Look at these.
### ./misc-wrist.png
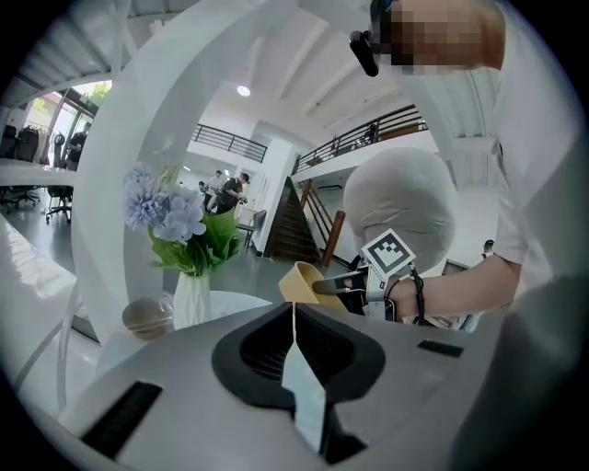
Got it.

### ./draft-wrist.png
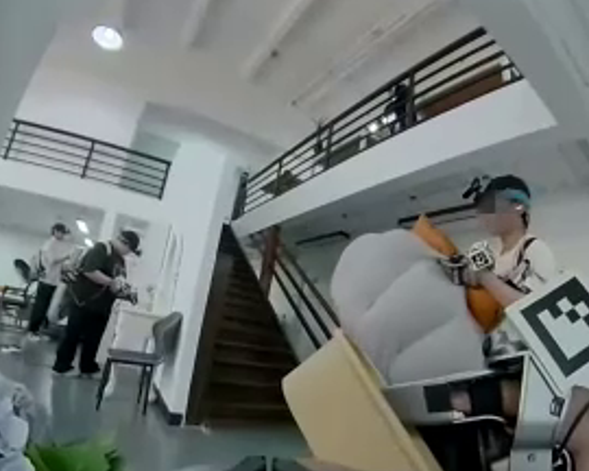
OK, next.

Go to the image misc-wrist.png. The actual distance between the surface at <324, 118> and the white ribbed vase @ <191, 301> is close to 6.66 meters.
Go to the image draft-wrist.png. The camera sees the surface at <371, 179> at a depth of 3.27 meters.
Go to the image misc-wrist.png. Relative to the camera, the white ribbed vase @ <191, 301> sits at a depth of 0.19 meters.
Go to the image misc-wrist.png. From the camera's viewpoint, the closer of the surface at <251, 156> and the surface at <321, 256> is the surface at <321, 256>.
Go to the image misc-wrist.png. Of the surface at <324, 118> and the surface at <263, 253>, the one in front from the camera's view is the surface at <263, 253>.
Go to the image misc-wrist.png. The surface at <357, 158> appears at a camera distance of 2.65 meters.
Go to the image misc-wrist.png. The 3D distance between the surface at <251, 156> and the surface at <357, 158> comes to 3.93 meters.
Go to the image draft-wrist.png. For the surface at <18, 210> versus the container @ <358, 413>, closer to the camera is the container @ <358, 413>.
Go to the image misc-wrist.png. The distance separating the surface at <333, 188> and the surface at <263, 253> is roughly 3.33 meters.
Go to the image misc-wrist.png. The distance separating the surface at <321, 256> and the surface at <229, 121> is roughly 5.66 meters.
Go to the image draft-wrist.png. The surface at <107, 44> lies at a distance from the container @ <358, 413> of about 6.21 meters.
